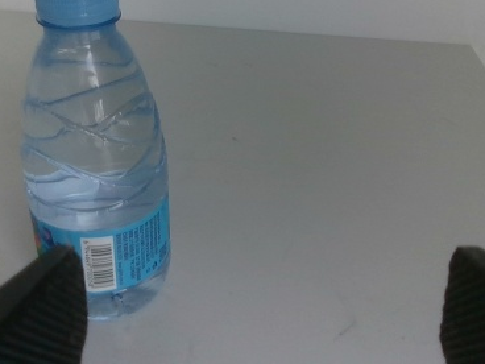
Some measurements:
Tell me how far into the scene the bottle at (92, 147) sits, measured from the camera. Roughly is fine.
242 mm.

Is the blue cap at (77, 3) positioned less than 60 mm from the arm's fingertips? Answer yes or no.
No.

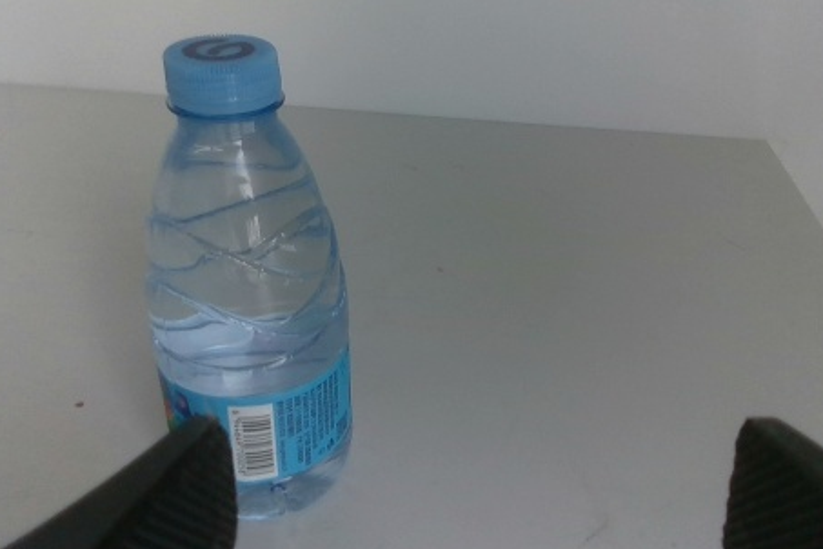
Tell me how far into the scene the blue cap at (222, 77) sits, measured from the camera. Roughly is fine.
214 mm.

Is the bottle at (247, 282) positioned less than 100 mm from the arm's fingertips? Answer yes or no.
No.

